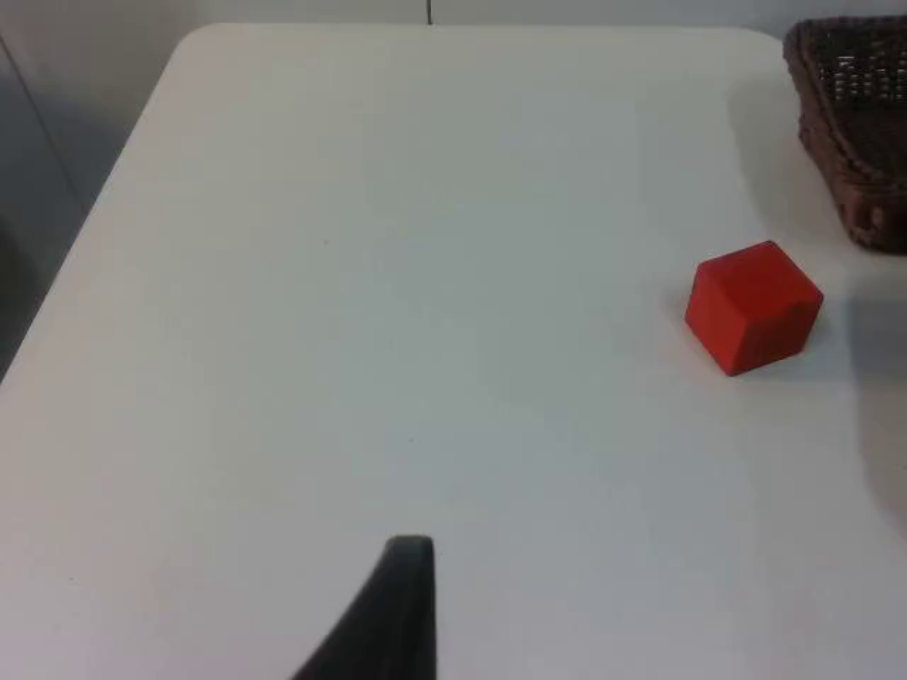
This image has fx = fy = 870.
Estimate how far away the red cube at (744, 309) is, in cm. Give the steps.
Real size ≈ 7.3 cm
Edges: (690, 329), (814, 285)
Size in pixels = √((814 - 690)² + (329 - 285)²) = 132 px
Depth = focal length × real size / size in pixels = 870 × 7.3 / 132 = 48.1 cm
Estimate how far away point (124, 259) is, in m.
0.573
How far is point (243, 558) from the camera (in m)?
0.431
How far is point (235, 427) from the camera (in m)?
0.483
